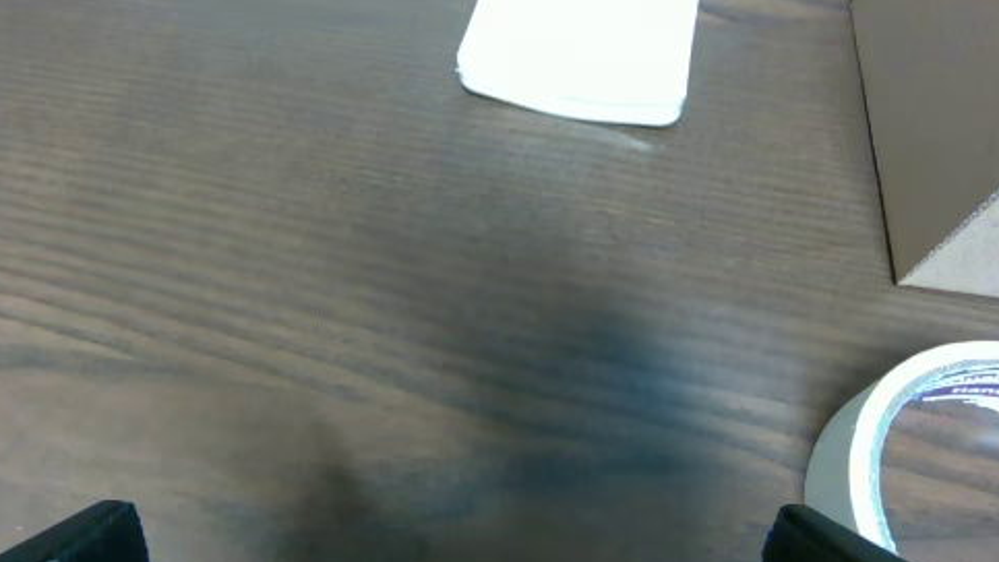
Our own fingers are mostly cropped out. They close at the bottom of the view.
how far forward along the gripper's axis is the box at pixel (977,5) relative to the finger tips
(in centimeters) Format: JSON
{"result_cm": 12.4}
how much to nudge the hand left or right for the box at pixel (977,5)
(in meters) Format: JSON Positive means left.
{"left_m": -0.142}
